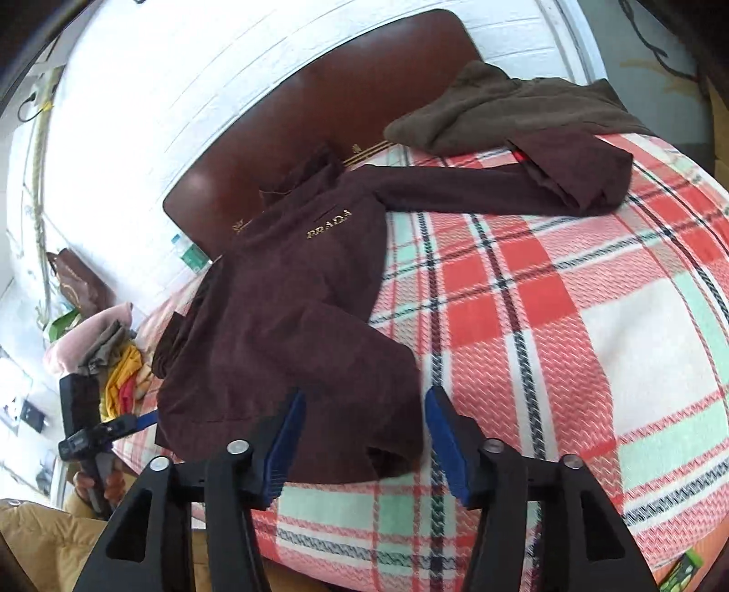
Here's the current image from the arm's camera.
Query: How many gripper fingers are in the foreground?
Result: Two fingers
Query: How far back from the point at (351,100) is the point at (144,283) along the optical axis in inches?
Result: 17in
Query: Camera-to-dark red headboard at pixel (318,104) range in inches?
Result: 17in
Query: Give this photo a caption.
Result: Dark garment laid out on a bed
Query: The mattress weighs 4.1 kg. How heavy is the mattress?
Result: The mattress weighs 4.1 kg.
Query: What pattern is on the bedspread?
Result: It has a plaid pattern of red, white, pale green and black.
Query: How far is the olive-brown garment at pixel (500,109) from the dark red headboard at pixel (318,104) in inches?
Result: 14in
